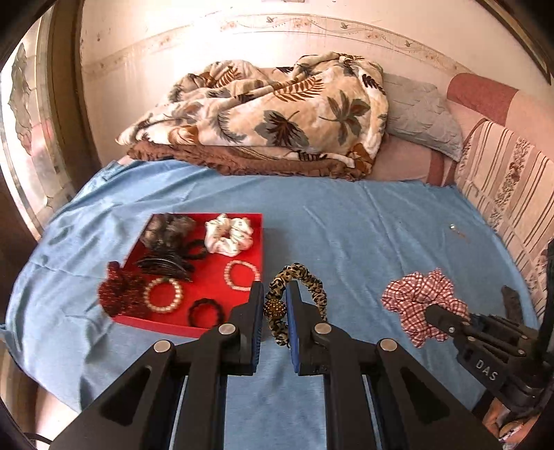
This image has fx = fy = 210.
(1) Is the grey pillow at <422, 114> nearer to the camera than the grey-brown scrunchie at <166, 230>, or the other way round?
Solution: the grey-brown scrunchie
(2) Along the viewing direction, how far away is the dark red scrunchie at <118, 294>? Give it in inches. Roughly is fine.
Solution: 9 inches
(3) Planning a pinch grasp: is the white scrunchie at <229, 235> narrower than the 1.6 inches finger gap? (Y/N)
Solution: N
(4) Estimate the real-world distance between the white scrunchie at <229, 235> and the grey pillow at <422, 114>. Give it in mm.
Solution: 702 millimetres
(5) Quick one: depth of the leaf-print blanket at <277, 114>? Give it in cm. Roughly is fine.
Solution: 50 centimetres
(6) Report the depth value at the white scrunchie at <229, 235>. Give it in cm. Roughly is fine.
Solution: 37 centimetres
